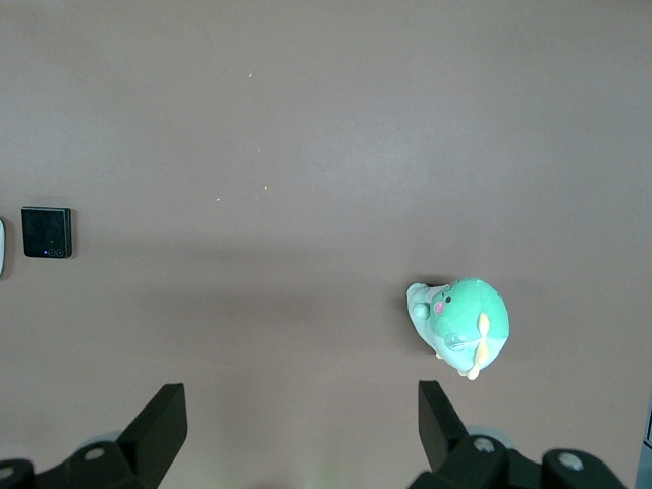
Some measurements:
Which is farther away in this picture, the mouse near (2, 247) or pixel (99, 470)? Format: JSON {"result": "mouse near (2, 247)"}
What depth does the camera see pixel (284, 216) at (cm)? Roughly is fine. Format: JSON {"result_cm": 66}
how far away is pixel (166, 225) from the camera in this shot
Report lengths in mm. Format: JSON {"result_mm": 659}
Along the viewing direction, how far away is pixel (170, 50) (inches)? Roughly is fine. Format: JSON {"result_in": 25}
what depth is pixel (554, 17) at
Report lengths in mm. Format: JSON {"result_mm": 613}
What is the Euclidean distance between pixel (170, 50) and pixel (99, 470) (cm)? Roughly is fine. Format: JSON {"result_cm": 67}
